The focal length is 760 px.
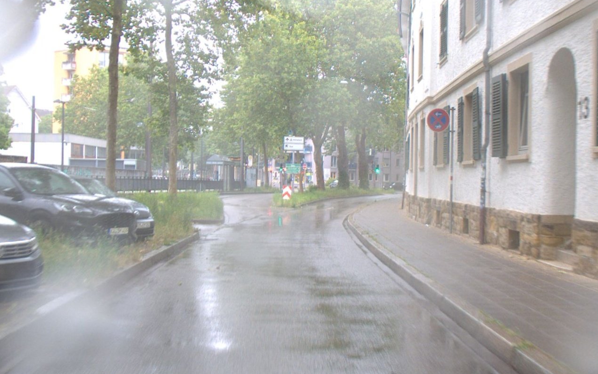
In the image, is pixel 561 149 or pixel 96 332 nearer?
pixel 96 332

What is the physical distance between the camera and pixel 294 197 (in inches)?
1850

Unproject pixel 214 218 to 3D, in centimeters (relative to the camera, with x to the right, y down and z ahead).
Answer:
(-292, 103, 2645)

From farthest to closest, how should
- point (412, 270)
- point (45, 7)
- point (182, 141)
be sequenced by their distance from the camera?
point (182, 141), point (45, 7), point (412, 270)

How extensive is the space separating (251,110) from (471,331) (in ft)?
159

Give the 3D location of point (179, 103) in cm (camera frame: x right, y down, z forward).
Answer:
(-489, -324, 3111)

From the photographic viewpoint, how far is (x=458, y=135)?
19.7 meters

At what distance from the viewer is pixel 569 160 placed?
12525 millimetres

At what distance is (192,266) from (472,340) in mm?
6000

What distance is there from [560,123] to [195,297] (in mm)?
6919

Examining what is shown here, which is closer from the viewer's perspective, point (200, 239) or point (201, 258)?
point (201, 258)

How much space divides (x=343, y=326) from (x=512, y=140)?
831 centimetres

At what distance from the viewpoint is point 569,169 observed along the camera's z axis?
1255cm

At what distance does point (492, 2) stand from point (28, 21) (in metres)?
12.0

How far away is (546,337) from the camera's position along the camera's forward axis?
6477 mm

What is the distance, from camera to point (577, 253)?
11.8 metres

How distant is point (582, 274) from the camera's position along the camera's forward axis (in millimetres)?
10367

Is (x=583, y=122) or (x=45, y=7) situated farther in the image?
(x=45, y=7)

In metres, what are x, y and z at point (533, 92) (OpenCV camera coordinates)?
(4.08, -1.57, 13.24)

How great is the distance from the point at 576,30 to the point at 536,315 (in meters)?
5.62

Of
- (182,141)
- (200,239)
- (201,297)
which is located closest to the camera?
(201,297)

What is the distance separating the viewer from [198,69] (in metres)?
31.0

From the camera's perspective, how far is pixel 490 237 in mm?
15812
